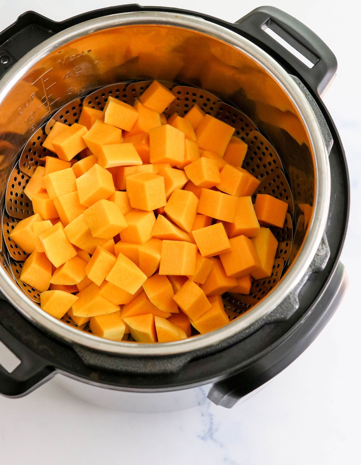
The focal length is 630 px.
Question: how long is the orange squash cube at pixel (265, 253)
Give it in centimeters. Digits only.
Answer: 3.7

Question: Say the depth of the orange squash cube at pixel (265, 253). Give it in centimeters. Digits only.
Answer: 46.2

